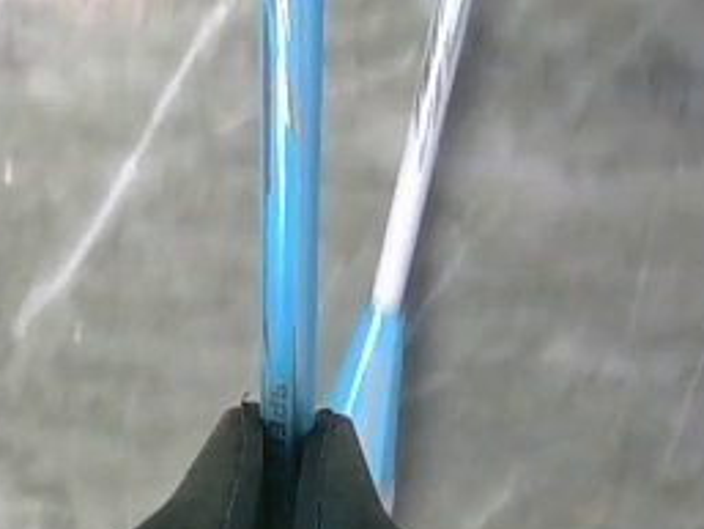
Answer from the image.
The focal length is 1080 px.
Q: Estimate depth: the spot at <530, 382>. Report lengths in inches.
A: 10.5 inches
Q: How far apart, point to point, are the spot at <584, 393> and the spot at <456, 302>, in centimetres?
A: 4.1 centimetres
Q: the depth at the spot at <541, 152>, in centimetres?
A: 23.7 centimetres
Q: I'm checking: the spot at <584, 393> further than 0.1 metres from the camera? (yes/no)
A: Yes
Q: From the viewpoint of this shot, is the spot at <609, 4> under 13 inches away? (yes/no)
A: Yes
